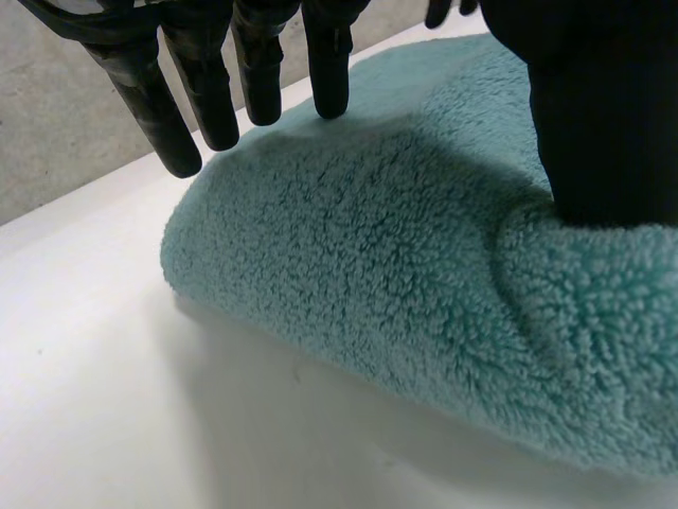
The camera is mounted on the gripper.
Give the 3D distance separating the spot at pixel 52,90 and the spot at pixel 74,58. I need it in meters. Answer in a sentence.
Measured in 3D, the distance from the spot at pixel 52,90 to the spot at pixel 74,58 is 0.05 metres.
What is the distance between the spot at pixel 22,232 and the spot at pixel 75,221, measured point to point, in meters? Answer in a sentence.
Between the spot at pixel 22,232 and the spot at pixel 75,221, the distance is 0.07 metres.
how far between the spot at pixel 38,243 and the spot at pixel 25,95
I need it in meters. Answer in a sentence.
Measured in 3D, the distance from the spot at pixel 38,243 to the spot at pixel 25,95 is 0.19 metres.
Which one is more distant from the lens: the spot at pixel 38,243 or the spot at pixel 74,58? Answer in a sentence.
Between the spot at pixel 38,243 and the spot at pixel 74,58, the object deeper in the scene is the spot at pixel 74,58.
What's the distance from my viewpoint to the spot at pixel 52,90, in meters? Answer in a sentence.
As far as I can tell, the spot at pixel 52,90 is 0.49 metres from the camera.
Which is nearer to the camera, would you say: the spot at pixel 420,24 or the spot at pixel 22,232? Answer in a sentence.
The spot at pixel 420,24 and the spot at pixel 22,232 differ in depth, and the closer of them is the spot at pixel 22,232.
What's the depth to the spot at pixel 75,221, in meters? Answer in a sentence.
The distance from the camera to the spot at pixel 75,221 comes out to 0.44 metres.
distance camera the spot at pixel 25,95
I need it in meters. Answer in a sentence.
Looking through the camera, the spot at pixel 25,95 is about 0.48 metres away.
